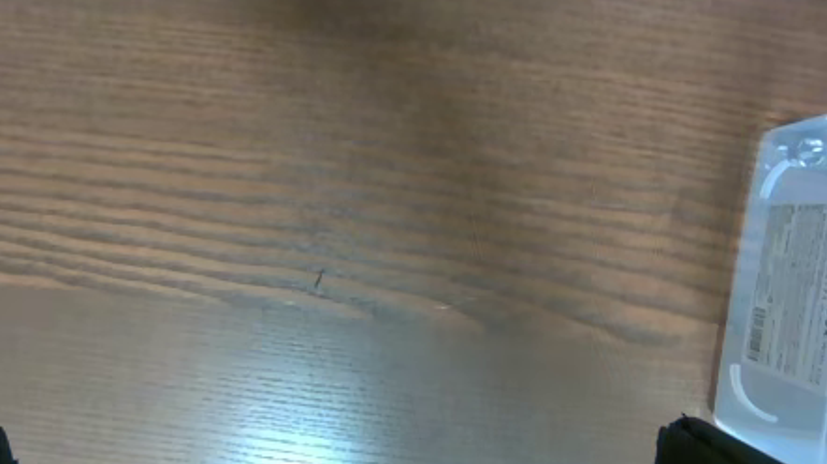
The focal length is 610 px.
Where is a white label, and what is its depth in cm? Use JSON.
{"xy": [803, 285], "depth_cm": 26.7}
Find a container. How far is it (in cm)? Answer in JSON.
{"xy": [820, 403], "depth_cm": 24.5}
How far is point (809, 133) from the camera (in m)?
0.297
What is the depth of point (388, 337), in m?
0.320
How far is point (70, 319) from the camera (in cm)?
31.4
